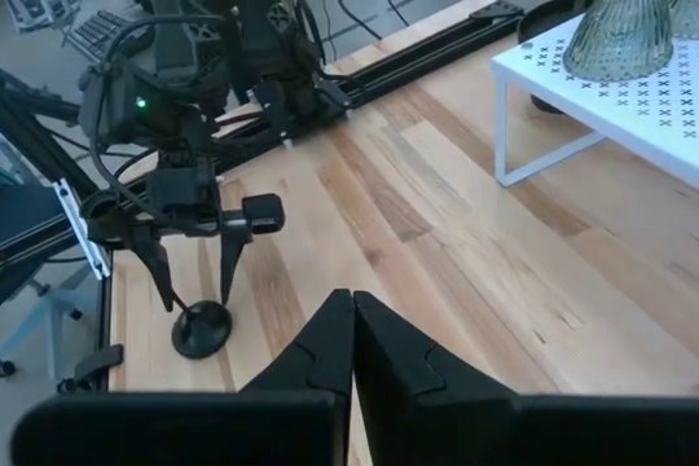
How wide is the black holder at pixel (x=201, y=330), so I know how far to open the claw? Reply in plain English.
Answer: The estimated width of the black holder at pixel (x=201, y=330) is 2.7in.
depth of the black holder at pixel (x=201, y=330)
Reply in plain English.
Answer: The black holder at pixel (x=201, y=330) sits 18.3in from the camera.
